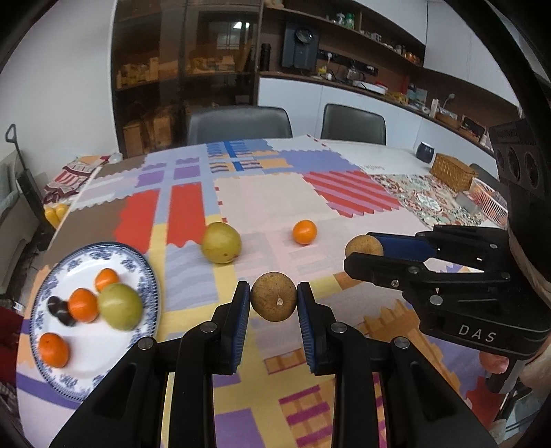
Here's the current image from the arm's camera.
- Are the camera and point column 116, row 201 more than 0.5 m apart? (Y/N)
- N
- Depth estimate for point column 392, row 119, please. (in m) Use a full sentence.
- From the viewpoint of this photo, point column 392, row 119 is 1.291 m away.
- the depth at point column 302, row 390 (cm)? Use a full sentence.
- Point column 302, row 390 appears at a camera distance of 14.8 cm.
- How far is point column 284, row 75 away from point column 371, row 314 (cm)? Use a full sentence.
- The actual distance between point column 284, row 75 and point column 371, row 314 is close to 119.0 cm.
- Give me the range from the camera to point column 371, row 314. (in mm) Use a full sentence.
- The distance between the lens and point column 371, row 314 is 209 mm.
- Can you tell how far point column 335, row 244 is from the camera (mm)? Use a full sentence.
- Looking through the camera, point column 335, row 244 is about 293 mm away.
